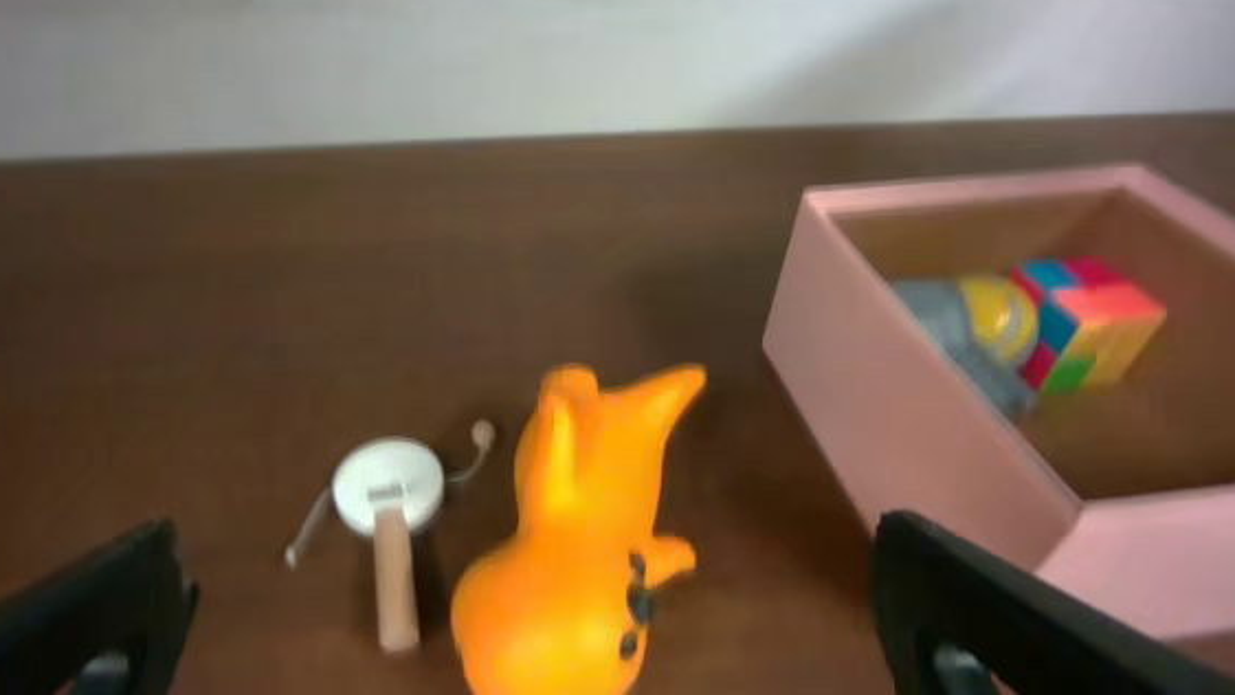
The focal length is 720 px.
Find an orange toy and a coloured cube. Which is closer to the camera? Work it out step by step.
Orange toy: at (550, 610), depth ≈ 22.8 cm
Coloured cube: at (1097, 317), depth ≈ 35.1 cm
Comparison: 22.8 < 35.1
Answer: orange toy
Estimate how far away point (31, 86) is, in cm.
55.8
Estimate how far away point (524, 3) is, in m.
0.552
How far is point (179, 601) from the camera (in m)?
0.093
